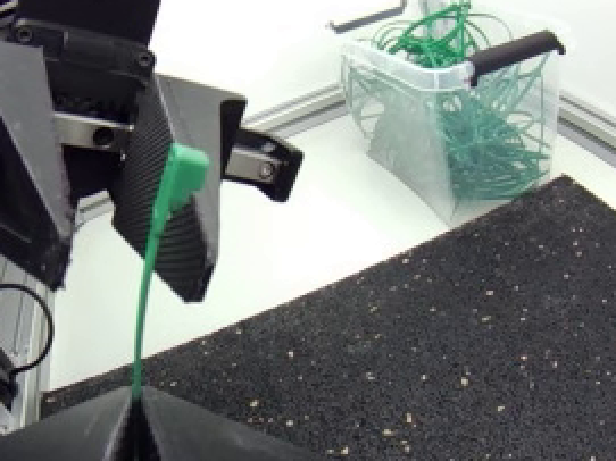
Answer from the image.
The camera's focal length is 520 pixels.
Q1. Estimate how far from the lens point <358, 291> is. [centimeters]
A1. 45.9

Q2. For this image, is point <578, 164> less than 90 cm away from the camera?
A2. yes

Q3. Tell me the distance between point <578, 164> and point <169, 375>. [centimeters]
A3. 51.0

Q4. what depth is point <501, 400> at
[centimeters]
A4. 33.8

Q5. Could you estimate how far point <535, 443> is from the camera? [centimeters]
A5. 30.3

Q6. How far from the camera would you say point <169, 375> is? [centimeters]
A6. 41.9

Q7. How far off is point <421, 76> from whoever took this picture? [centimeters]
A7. 40.3

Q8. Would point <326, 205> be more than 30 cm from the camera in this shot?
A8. yes

